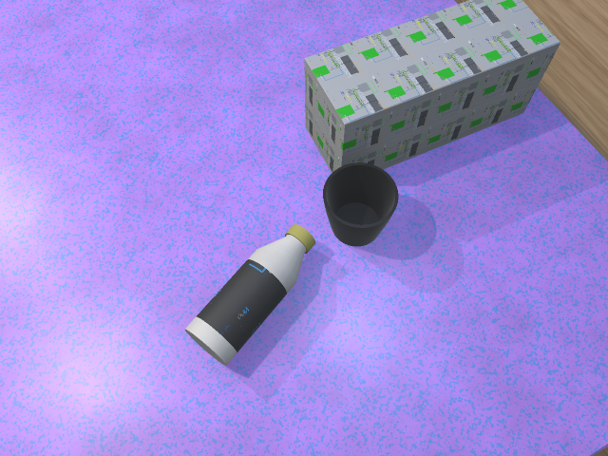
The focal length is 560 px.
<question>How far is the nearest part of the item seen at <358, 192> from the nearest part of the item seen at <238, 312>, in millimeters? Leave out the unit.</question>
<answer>23</answer>
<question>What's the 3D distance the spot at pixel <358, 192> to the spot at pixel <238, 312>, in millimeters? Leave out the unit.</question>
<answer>190</answer>
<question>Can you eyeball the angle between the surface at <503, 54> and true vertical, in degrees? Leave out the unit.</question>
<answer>90</answer>
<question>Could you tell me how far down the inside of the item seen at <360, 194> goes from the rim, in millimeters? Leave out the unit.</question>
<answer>60</answer>
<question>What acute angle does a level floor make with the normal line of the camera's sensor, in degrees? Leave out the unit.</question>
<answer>63</answer>
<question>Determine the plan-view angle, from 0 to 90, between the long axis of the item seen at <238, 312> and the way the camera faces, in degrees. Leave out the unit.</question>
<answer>40</answer>
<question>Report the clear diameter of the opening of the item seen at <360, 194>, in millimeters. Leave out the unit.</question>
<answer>69</answer>
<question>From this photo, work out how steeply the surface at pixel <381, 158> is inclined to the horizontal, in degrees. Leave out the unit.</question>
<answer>90</answer>
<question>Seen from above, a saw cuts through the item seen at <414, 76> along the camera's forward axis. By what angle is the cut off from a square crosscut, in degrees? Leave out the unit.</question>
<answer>25</answer>
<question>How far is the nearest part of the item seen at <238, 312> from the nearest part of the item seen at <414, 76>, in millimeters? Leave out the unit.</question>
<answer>81</answer>
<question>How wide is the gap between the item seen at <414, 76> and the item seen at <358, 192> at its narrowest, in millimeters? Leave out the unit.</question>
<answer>12</answer>
